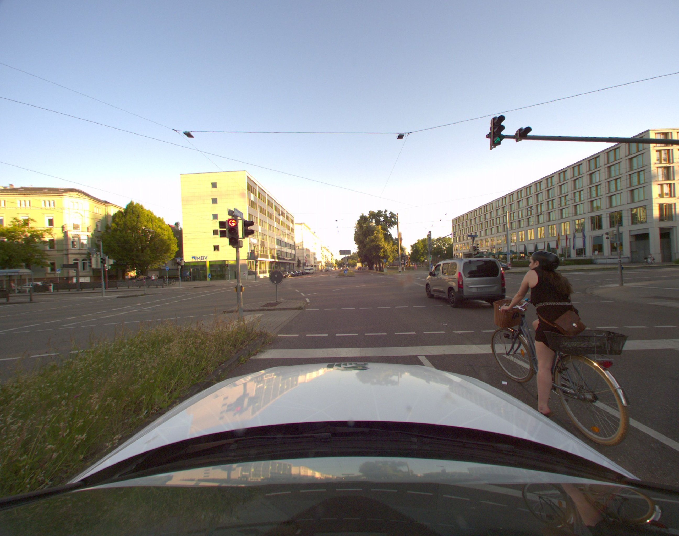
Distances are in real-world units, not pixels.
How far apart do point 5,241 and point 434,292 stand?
67982 millimetres

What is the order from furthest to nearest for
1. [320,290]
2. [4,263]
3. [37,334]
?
[4,263] → [320,290] → [37,334]

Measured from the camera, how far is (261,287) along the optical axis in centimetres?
2379

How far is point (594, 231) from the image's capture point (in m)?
48.3

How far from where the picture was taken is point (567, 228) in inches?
2415

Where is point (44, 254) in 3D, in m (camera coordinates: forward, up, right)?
(39.70, 1.88, -46.88)

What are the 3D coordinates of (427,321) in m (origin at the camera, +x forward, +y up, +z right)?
(7.18, -1.54, 2.36)

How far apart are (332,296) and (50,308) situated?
56.9ft

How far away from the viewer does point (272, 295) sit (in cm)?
1616

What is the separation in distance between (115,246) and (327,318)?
51.8 metres

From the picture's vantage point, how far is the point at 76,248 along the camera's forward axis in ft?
150

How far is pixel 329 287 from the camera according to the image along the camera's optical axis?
19950 mm

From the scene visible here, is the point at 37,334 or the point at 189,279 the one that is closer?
the point at 37,334

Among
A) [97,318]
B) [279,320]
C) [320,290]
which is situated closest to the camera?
[279,320]

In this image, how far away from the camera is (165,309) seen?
12.4m

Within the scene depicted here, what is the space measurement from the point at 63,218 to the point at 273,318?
59412 millimetres

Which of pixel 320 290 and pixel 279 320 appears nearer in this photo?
pixel 279 320

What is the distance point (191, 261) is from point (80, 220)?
1871 centimetres

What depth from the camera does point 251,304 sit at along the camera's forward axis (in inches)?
441

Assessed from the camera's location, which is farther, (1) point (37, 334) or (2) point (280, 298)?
(2) point (280, 298)

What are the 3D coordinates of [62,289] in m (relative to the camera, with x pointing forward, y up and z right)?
(31.36, -2.84, -34.80)

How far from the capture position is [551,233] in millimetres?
66245

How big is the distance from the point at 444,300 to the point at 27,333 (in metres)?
15.3
